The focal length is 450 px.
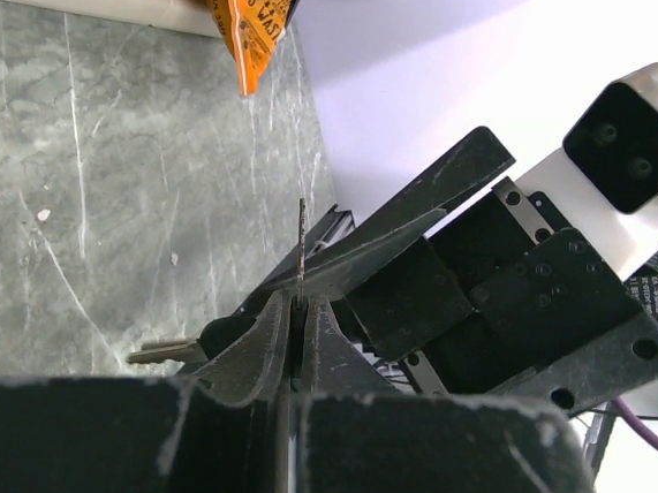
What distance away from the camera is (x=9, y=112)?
0.223 m

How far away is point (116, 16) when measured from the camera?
0.952ft

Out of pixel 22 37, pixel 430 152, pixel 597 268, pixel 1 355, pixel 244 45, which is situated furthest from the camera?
pixel 430 152

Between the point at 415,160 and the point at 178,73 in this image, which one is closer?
the point at 178,73

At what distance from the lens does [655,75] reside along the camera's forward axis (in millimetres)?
162

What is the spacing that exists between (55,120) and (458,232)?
0.739 feet

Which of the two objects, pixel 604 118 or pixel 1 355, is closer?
pixel 604 118

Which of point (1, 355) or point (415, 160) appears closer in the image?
point (1, 355)

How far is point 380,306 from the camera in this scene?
21.0cm

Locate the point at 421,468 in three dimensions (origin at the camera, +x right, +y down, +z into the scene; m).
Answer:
(0.006, 0.015, 0.031)

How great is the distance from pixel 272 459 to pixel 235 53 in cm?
31.9

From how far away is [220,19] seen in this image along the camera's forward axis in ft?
1.069

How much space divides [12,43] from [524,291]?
27.7 centimetres

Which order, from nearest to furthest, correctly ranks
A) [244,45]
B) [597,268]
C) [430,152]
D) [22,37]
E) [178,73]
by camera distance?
[597,268] < [22,37] < [244,45] < [178,73] < [430,152]

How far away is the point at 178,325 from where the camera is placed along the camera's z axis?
0.326m

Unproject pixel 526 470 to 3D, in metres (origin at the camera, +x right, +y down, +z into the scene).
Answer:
(0.013, 0.015, 0.031)

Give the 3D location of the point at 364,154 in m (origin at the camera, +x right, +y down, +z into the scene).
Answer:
(0.058, -0.150, 0.740)

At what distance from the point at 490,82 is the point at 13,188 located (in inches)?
24.40

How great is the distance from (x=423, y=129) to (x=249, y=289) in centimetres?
41.6

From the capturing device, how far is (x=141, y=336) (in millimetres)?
291

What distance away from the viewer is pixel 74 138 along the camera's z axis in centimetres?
25.9

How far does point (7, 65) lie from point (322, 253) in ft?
0.643

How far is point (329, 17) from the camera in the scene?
2.210 ft
